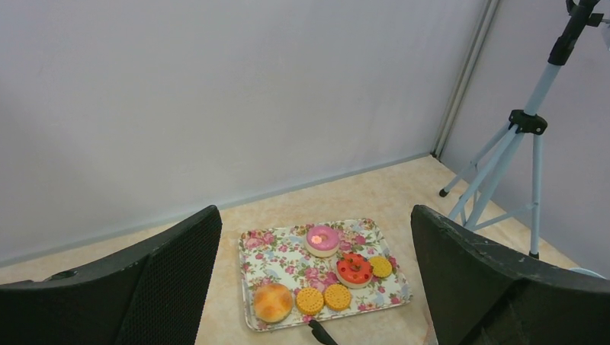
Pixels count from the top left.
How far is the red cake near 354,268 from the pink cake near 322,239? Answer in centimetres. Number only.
8.7
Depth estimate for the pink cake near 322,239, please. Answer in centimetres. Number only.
65.2
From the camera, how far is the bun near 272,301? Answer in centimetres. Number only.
52.8
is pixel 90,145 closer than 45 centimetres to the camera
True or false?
False.
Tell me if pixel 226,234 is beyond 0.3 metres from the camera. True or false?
True.
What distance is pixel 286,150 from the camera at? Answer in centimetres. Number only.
77.6
